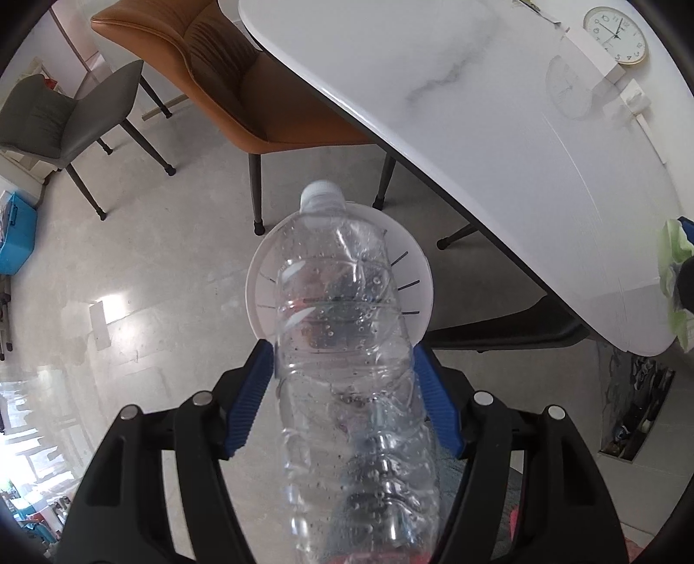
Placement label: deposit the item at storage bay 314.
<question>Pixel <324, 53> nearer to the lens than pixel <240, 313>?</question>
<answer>Yes.</answer>
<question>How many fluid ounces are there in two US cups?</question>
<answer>There are 16 US fluid ounces in two US cups.</answer>
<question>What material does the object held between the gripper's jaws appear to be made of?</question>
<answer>Clear plastic</answer>
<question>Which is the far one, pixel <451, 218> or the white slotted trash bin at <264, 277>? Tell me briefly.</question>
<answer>Pixel <451, 218>.</answer>
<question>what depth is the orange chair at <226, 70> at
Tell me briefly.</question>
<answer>42.7 centimeters.</answer>
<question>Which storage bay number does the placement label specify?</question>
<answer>The placement label specifies storage bay 314.</answer>
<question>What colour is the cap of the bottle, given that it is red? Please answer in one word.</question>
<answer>White</answer>
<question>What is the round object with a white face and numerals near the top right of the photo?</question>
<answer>An analogue clock</answer>
